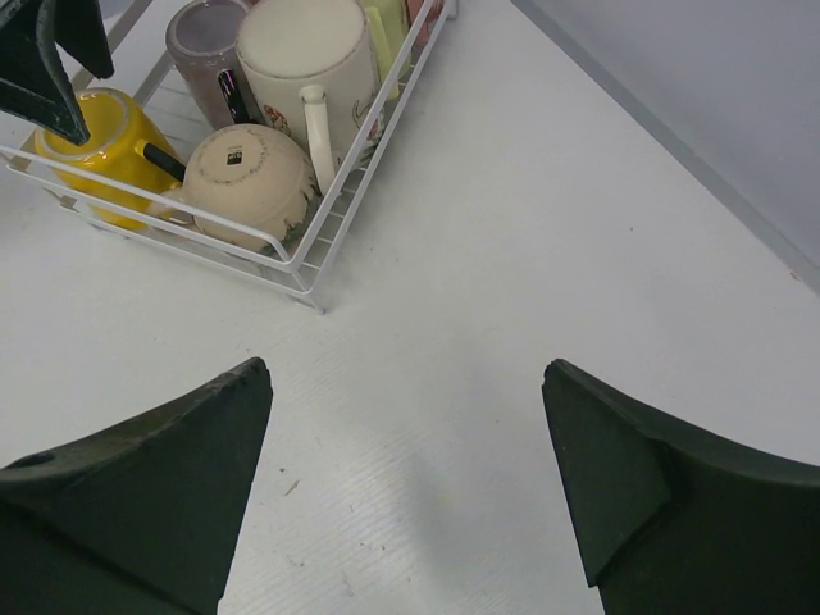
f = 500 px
From where the picture was taken, the dish rack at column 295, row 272 is about 14.6 inches away.
The approach depth from the fingertips to the yellow cup at column 121, row 128 is about 10.4 inches.
Compared with the jaws, the yellow cup at column 121, row 128 is off to the left.
Horizontally, the dish rack is offset from the gripper to the left.
